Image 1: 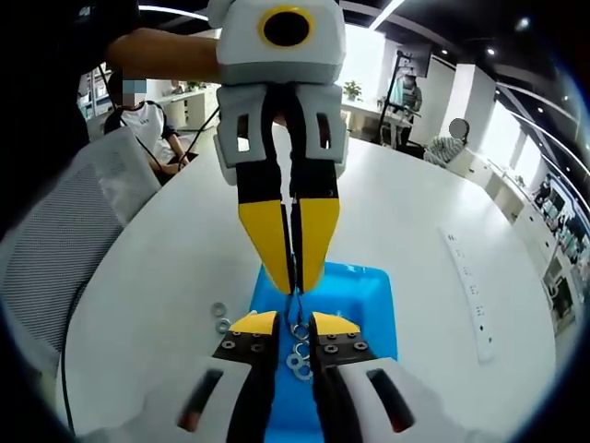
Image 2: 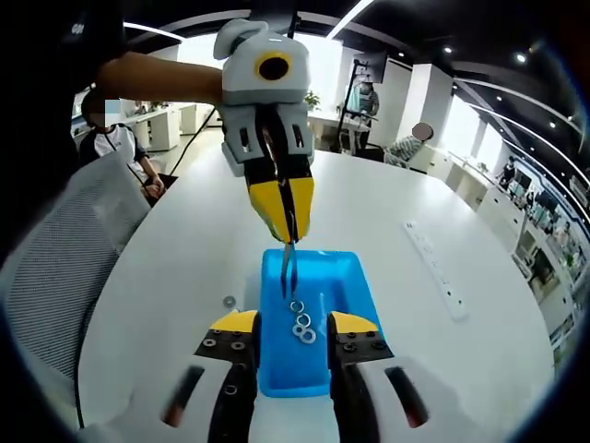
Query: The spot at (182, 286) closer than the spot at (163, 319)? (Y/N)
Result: N.
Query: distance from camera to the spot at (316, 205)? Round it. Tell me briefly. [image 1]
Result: 0.09 meters or so.
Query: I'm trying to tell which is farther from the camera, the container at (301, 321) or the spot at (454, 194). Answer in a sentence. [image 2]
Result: The spot at (454, 194), it's more distant.
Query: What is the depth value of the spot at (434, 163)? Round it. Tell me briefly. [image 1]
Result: Somewhere near 1.54 meters.
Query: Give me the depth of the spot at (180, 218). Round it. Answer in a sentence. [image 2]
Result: The spot at (180, 218) sits about 0.33 meters away.
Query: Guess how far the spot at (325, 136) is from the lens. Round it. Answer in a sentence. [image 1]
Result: It's roughly 0.10 meters from the lens.
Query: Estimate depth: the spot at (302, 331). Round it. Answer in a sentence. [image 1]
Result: It's 0.17 meters away.
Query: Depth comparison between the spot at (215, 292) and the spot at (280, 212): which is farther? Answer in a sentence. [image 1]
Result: The spot at (215, 292) is more distant.
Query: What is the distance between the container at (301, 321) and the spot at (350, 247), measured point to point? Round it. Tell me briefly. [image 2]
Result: Looks like 0.17 meters.
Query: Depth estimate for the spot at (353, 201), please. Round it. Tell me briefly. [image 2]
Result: Around 0.47 meters.
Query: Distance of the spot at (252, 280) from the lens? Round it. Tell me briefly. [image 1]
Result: Looks like 0.21 meters.
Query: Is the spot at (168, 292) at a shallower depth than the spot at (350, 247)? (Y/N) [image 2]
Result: Y.
